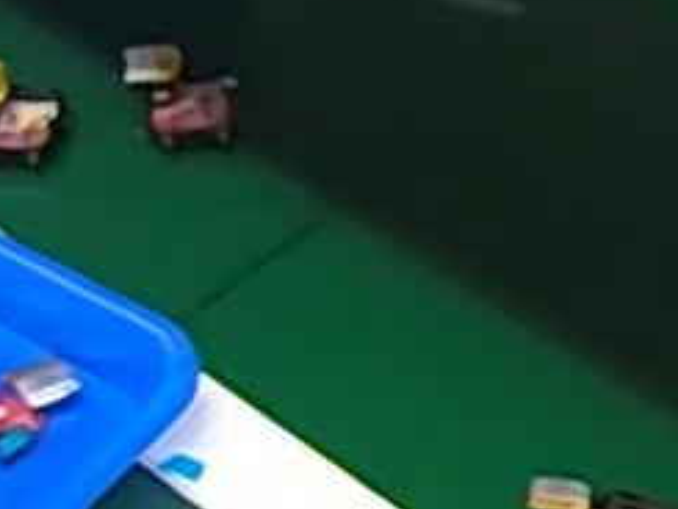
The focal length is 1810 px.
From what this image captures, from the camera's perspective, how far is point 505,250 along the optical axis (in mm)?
1406

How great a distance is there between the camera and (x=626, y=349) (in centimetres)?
135.1

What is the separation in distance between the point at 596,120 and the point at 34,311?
0.82m

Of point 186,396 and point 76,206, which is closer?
point 186,396

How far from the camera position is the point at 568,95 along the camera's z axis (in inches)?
55.09

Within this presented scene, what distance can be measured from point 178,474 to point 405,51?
912 mm

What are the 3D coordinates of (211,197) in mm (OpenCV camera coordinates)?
(-48, -21, 679)

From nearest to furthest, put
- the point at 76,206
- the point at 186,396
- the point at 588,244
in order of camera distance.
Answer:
the point at 186,396
the point at 76,206
the point at 588,244

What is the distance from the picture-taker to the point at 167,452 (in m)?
0.59

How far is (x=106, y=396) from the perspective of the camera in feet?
1.98

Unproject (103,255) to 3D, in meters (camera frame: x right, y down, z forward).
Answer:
(-0.088, 0.001, 0.679)

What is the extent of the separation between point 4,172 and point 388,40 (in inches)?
31.50

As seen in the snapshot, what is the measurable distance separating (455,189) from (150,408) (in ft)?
2.88

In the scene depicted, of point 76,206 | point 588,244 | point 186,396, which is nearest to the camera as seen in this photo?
point 186,396

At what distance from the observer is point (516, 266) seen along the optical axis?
4.596 feet

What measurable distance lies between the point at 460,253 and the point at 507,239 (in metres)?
0.04

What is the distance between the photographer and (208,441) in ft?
1.95

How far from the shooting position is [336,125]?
1.49m

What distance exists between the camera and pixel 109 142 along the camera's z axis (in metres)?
0.72

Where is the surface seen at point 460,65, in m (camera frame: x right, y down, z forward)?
(0.097, -0.151, 1.448)

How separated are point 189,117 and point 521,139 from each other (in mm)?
739
